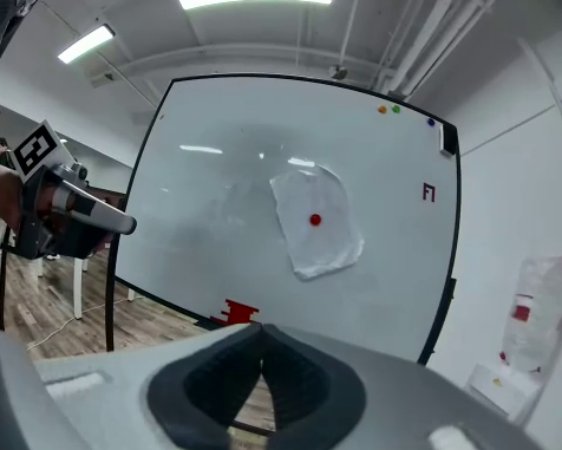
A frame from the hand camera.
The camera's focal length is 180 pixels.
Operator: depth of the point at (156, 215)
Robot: 542 millimetres
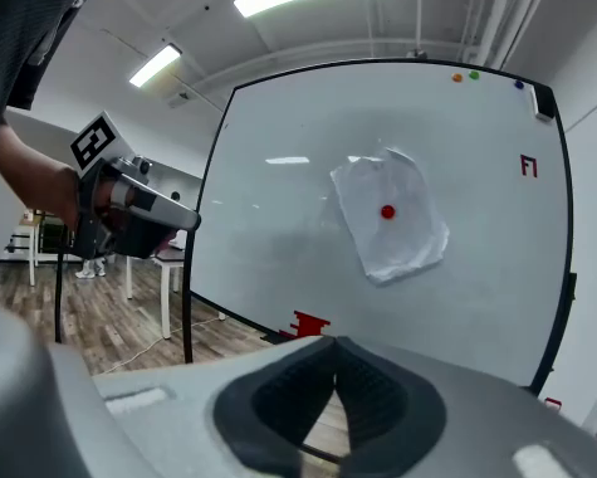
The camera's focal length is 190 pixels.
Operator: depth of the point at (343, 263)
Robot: 452 millimetres
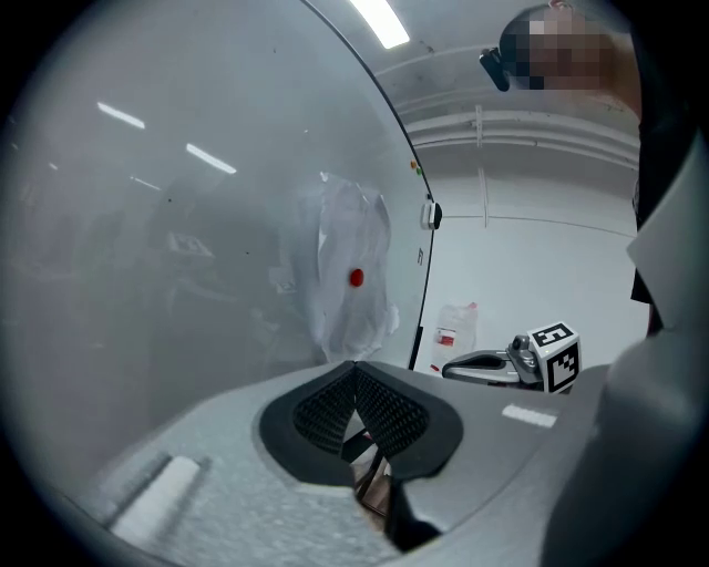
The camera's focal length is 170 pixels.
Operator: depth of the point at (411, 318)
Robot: 568 millimetres
